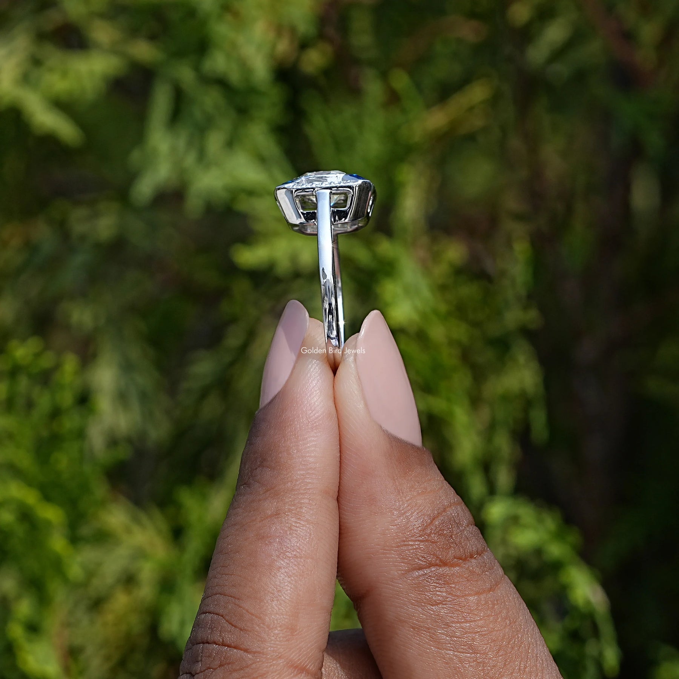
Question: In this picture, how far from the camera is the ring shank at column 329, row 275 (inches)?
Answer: It's about 5.3 inches away.

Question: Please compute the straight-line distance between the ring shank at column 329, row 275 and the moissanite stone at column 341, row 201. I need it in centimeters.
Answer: Approximately 1.1 centimeters.

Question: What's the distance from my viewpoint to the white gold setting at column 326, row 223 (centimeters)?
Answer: It's about 13.4 centimeters away.

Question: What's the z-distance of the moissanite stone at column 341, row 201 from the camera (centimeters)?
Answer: Its depth is about 13.8 centimeters.

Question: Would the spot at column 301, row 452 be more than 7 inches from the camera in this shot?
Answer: No

